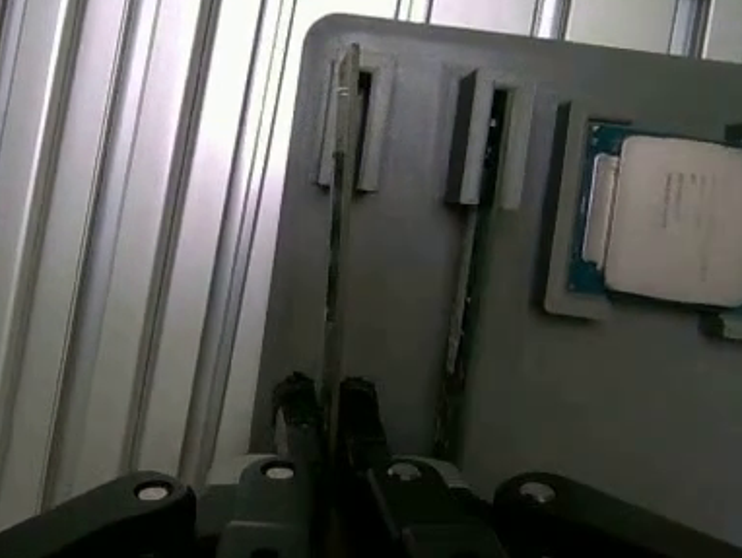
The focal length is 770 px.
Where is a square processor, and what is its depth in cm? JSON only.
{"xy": [680, 216], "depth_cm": 20.2}
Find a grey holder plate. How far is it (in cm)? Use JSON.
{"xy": [572, 426], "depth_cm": 21.4}
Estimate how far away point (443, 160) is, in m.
0.218
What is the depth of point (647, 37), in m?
0.222
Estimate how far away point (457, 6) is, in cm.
22.5
